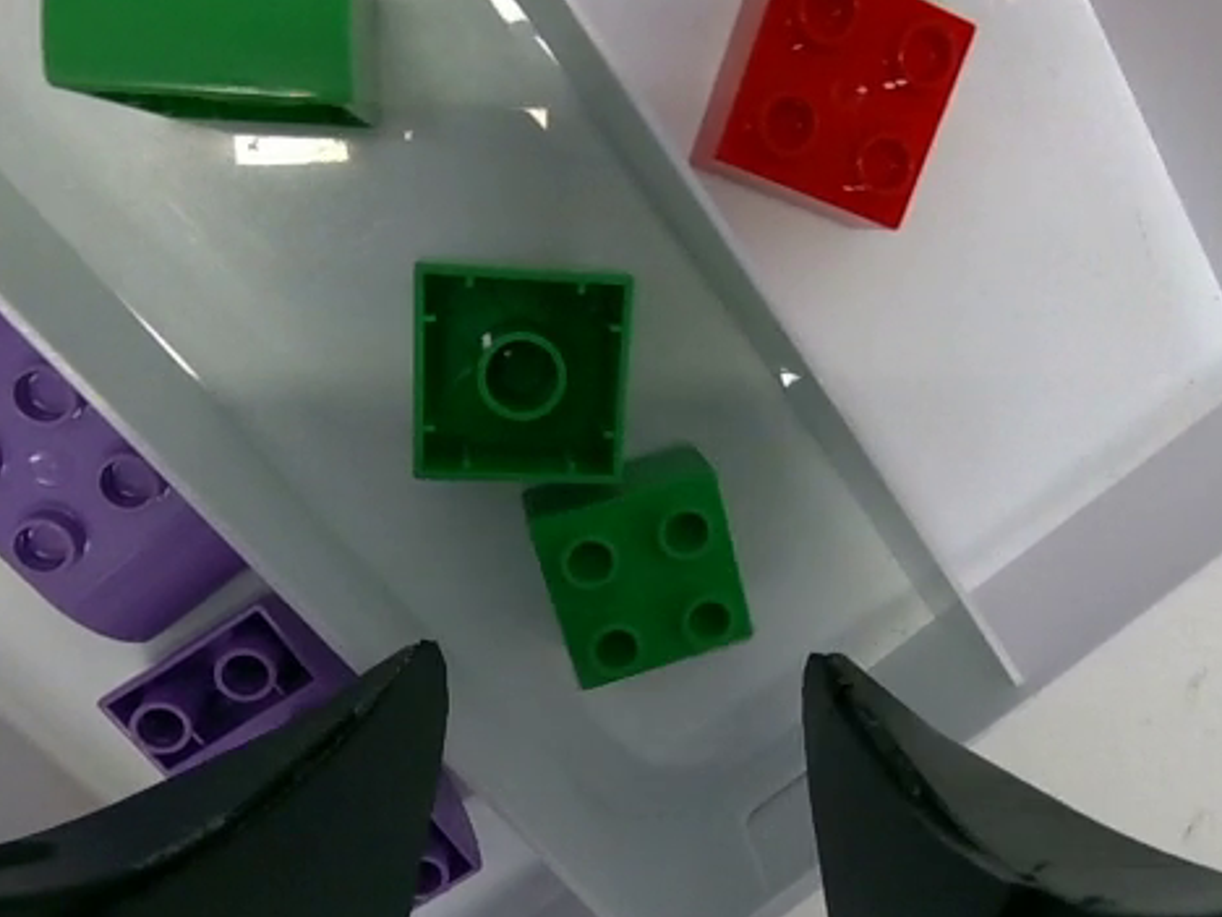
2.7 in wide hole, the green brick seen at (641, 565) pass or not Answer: Yes.
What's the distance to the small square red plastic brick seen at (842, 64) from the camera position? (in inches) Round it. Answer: 6 in.
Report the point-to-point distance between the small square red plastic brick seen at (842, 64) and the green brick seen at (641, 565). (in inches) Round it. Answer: 3 in.
